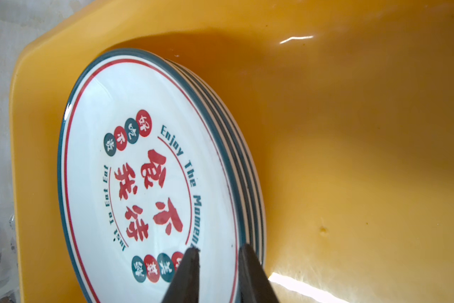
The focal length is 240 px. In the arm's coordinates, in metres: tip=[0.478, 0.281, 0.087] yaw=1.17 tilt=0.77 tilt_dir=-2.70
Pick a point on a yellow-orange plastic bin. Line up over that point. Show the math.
Yellow-orange plastic bin: pixel (366, 104)
Where the gripper would land: (244, 235)
Error right in the image ~ 0.048 m
Error up in the image ~ 0.059 m
Image right, in the arm's axes = (cos(yaw), sin(yaw)) = (cos(1.17), sin(1.17)) = (0.390, 0.921)
Image up, in the arm's axes = (-sin(yaw), cos(yaw)) = (-0.921, 0.390)
Move = error right * image right + error up * image up = 0.048 * (0.390, 0.921) + 0.059 * (-0.921, 0.390) = (-0.036, 0.067) m
New position = tip + move = (0.478, 0.281) + (-0.036, 0.067) = (0.442, 0.348) m
Distance to move = sqrt((-0.036)**2 + 0.067**2) = 0.076 m
Lined up before moving (within 0.02 m)? 0.076 >= 0.02, so no
